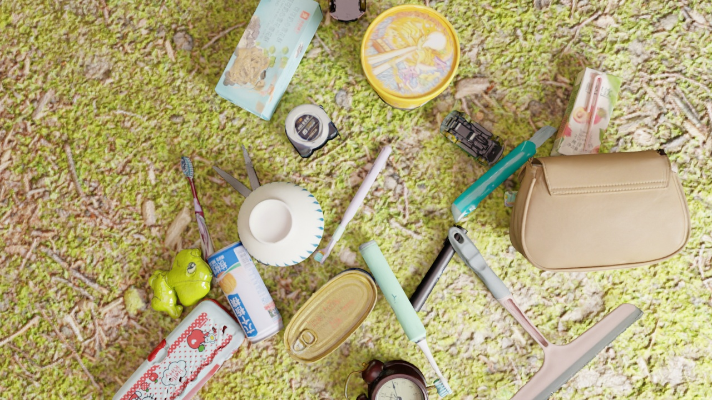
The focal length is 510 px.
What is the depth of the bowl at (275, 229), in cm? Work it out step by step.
Edges: (237, 224), (324, 224)
Actual span ≈ 11.5 cm
Span in pixels = 324 − 237 = 87 px
Distance from the camera = focal length × actual span / span in pixels = 510 × 11.5 / 87 = 67.4 cm
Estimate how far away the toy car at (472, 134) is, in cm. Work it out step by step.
Edges: (445, 116), (500, 158)
Actual span ≈ 9.3 cm
Span in pixels = √((500 − 445)² + (158 − 116)²) = 69 px
Distance from the camera = focal length × actual span / span in pixels = 510 × 9.3 / 69 = 68.7 cm
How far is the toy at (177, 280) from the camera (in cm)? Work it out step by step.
Edges: (151, 307), (207, 262)
Actual span ≈ 9.8 cm
Span in pixels = √((207 − 151)² + (307 − 262)²) = 72 px
Distance from the camera = focal length × actual span / span in pixels = 510 × 9.8 / 72 = 69.4 cm
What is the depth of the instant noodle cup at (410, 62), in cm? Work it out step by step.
Edges: (410, 4), (410, 109)
Actual span ≈ 13.6 cm
Span in pixels = 109 − 4 = 105 px
Distance from the camera = focal length × actual span / span in pixels = 510 × 13.6 / 105 = 66.1 cm
